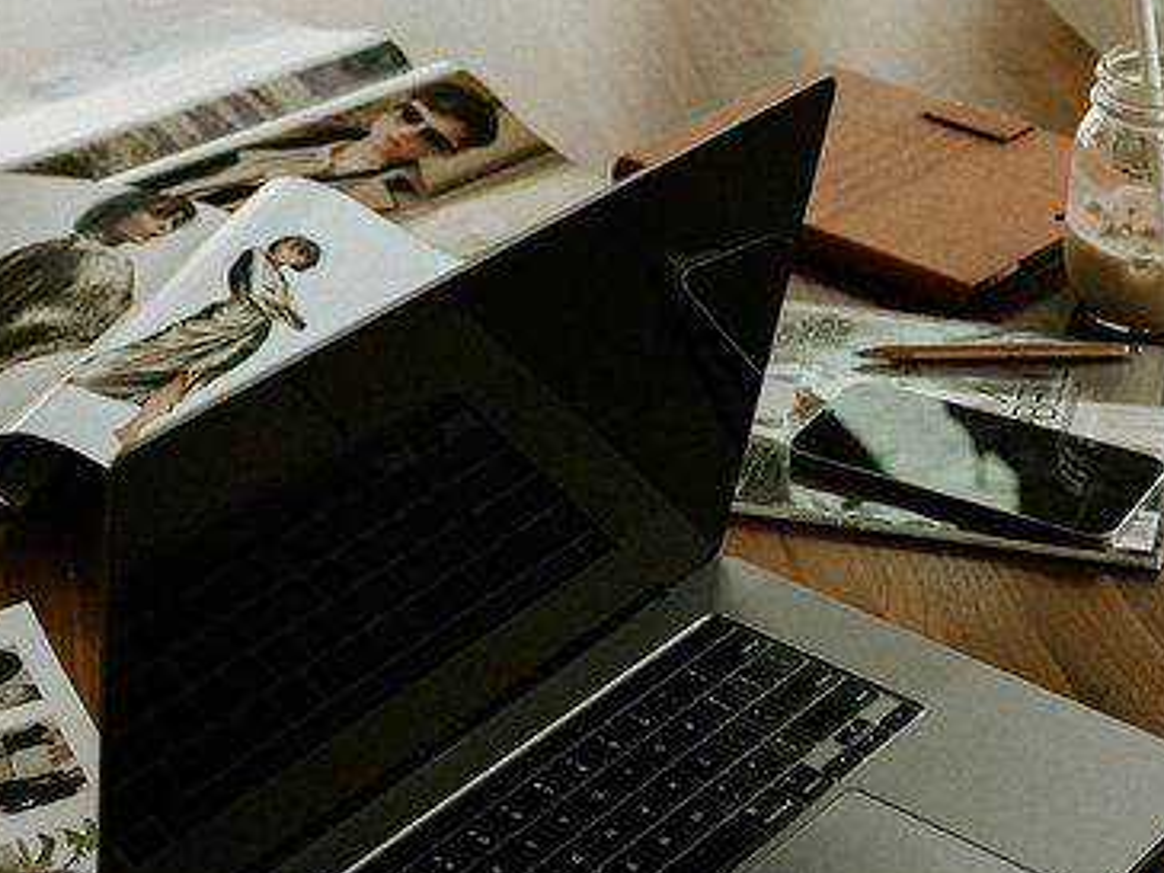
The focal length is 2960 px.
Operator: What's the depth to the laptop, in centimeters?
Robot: around 97.6 cm
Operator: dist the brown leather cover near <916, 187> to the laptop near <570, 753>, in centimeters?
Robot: around 41.3 cm
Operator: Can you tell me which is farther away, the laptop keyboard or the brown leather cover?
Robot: the brown leather cover
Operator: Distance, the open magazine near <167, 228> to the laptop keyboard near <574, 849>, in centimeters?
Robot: around 41.9 cm
